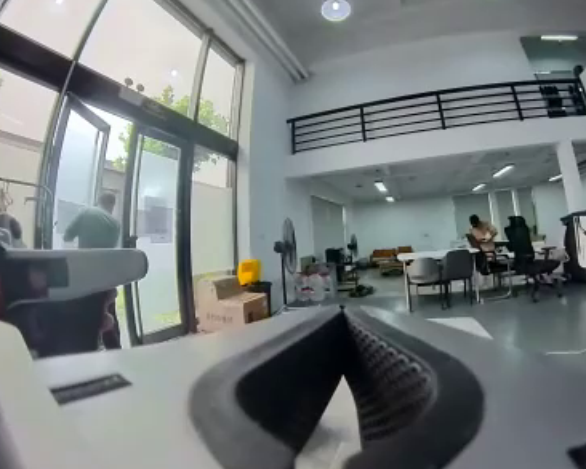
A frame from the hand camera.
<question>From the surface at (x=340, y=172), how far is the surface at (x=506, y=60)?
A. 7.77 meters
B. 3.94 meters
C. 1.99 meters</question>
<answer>B</answer>
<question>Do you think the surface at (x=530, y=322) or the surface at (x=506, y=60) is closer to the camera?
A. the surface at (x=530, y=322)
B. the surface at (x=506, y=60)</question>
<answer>A</answer>
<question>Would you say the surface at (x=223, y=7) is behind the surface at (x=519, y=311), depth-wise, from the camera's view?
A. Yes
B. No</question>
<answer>A</answer>
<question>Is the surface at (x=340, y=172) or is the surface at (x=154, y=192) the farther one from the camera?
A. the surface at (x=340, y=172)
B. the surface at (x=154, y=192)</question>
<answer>A</answer>
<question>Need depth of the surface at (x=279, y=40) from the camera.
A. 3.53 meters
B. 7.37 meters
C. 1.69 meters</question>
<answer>A</answer>
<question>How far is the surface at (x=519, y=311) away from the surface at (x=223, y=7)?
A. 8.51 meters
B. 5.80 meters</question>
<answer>B</answer>
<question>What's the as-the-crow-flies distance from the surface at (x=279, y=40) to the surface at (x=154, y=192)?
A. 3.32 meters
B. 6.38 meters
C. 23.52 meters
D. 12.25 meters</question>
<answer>A</answer>
